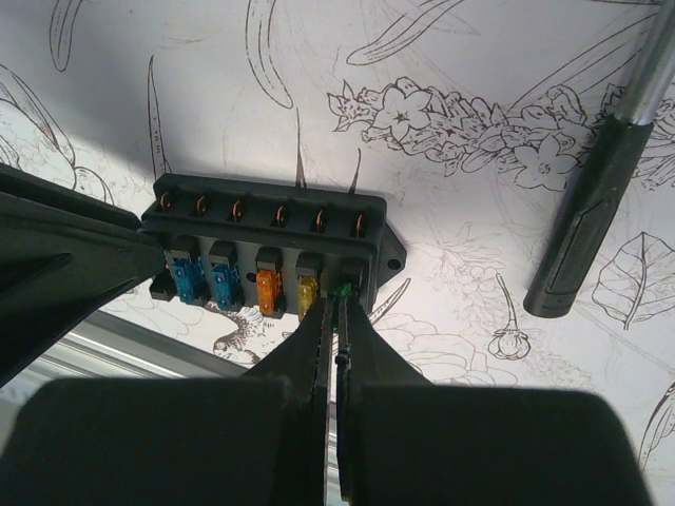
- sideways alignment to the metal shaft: 3.5 inches to the right
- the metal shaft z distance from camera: 4.3 inches
